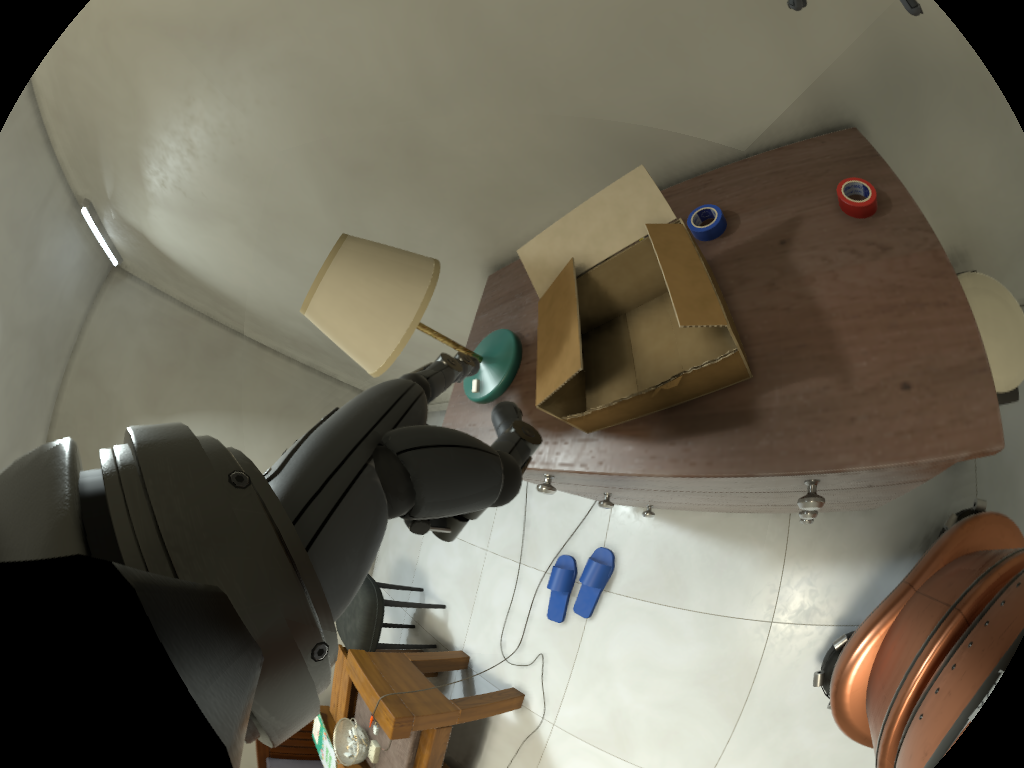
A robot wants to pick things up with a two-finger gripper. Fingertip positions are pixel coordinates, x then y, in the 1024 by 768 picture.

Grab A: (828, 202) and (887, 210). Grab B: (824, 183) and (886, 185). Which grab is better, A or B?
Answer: A

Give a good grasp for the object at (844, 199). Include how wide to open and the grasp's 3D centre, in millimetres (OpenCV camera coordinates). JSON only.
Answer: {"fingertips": [[830, 200], [884, 203]], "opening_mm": 71, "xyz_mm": [379, -200, 199]}

